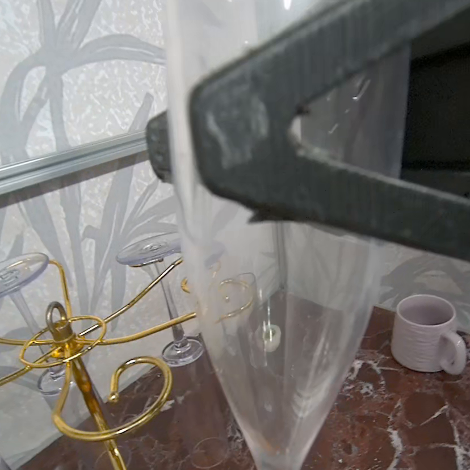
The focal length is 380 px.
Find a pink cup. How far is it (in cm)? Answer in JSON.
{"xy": [426, 345], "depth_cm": 61.1}
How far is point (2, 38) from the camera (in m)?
0.51
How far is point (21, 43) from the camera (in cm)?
52.6
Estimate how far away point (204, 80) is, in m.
0.05
